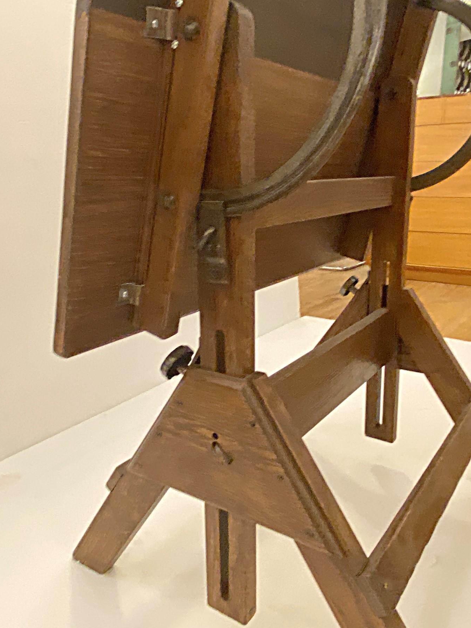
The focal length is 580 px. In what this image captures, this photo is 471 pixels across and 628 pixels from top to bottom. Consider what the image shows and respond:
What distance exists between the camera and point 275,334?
7.05ft

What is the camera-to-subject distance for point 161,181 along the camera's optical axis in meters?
0.65

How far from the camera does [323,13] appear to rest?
2.48 feet

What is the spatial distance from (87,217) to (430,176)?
666 millimetres

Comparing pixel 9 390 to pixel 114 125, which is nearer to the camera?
pixel 114 125

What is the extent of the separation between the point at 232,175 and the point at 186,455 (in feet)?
1.16

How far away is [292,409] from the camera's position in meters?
0.83

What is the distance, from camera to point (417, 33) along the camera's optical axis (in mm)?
971

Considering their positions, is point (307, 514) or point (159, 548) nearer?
point (307, 514)

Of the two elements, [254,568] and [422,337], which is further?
[422,337]

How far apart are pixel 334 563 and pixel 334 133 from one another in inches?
18.6

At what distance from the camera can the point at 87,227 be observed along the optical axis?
2.02 ft

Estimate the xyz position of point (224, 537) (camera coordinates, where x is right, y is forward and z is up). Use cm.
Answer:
(-1, 79, -30)

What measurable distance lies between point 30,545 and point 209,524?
40cm

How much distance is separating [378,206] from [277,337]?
3.80 feet

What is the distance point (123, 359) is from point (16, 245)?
449 millimetres

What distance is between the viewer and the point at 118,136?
23.7 inches

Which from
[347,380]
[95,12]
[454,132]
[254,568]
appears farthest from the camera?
[454,132]

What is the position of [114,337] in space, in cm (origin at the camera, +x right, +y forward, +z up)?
(-15, 70, -3)

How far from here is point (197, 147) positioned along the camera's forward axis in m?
0.62

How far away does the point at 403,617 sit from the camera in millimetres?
851

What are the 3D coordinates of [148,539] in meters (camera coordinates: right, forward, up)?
(-0.15, 1.03, -0.40)

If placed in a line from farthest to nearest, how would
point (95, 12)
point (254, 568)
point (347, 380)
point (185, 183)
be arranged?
1. point (347, 380)
2. point (254, 568)
3. point (185, 183)
4. point (95, 12)
